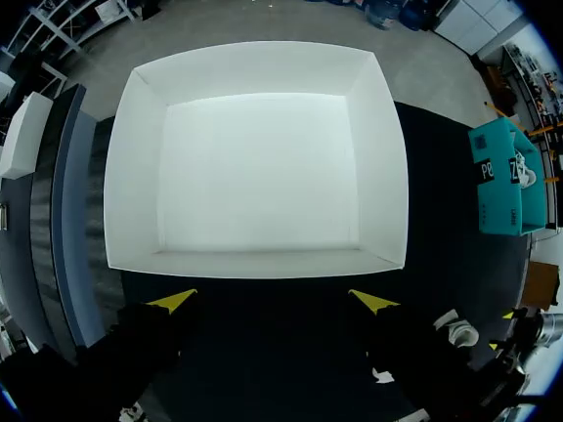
### How far off is the spot at pixel (236, 265) from whoever took this picture? Round it.
Approximately 25 cm

### Tell me how far into the scene the spot at pixel (346, 100) sits, measured from the camera. Round it.
Approximately 36 cm

### How much distance separates the camera from the spot at pixel (143, 75)? Round it.
Approximately 23 cm

### Between the spot at pixel (346, 100) and the spot at pixel (322, 136), what's the distance? Round it.
Approximately 10 cm

### what depth is the spot at pixel (307, 241) at
Round it.
Approximately 35 cm

### Estimate the true distance between the spot at pixel (143, 75) and the spot at pixel (218, 373). Round it.
Approximately 60 cm

